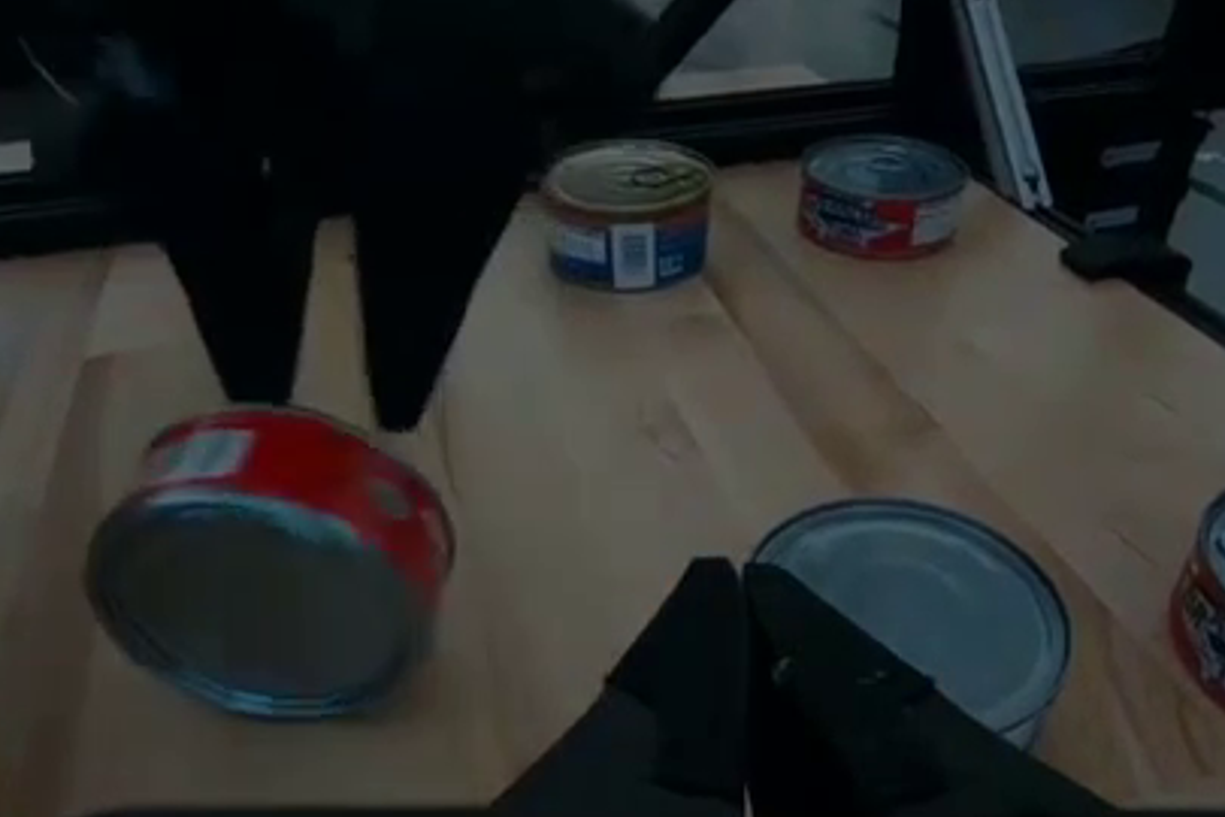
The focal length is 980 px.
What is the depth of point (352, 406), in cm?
38.6
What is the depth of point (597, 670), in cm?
28.0
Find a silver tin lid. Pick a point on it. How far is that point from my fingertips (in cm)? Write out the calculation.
Where the fingertips would meet: at (756, 616), depth: about 11.0 cm
Silver tin lid: at (924, 576), depth: about 26.4 cm
Ahead = object depth - fingertip depth = 26.4 - 11.0 = 15.4 cm
Right of the fingertips: about 6.0 cm
Down from the fingertips: about 1.6 cm
Distance = sqrt(ahead^2 + right^2 + down^2) = sqrt(15.4^2 + 6.0^2 + 1.6^2) = 16.6 cm
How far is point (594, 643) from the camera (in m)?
0.287
